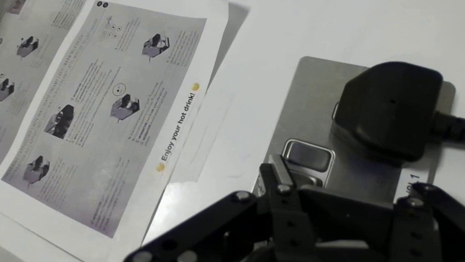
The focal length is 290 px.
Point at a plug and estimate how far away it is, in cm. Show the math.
Pixel: (391, 107)
Edges: (374, 150), (398, 61)
Apparent span = √((398 - 374)² + (150 - 61)²) = 92 px
True span ≈ 4.9 cm
Depth = focal length · true span / apparent span = 290 · 4.9 / 92 = 15.4 cm
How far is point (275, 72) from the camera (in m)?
0.197
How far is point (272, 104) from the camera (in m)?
0.191
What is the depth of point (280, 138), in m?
0.183
